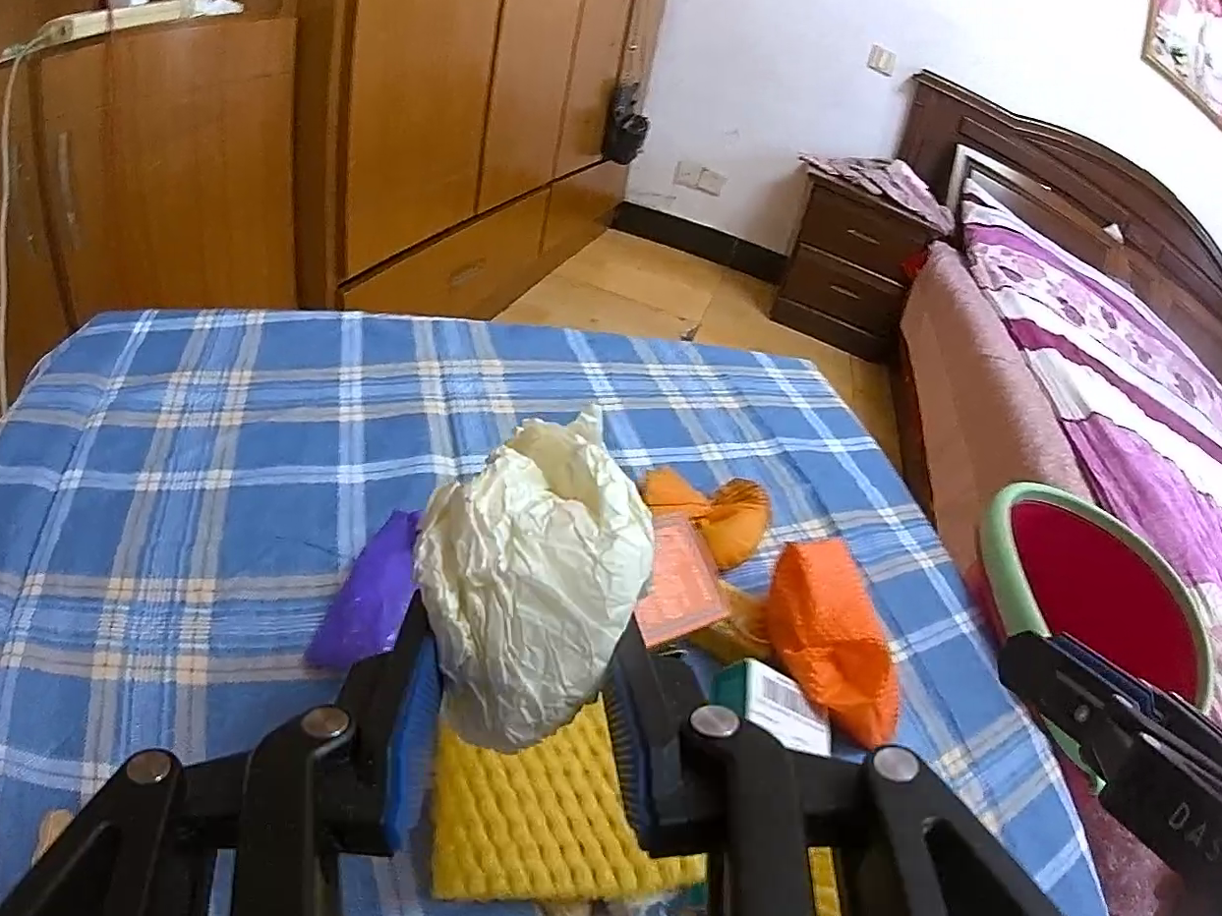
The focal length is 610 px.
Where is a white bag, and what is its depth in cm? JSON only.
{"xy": [533, 555], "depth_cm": 9.7}
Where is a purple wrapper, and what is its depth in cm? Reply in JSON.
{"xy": [364, 617], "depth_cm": 20.6}
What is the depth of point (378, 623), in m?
0.205
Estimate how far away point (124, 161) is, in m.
0.522
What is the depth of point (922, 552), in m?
0.301
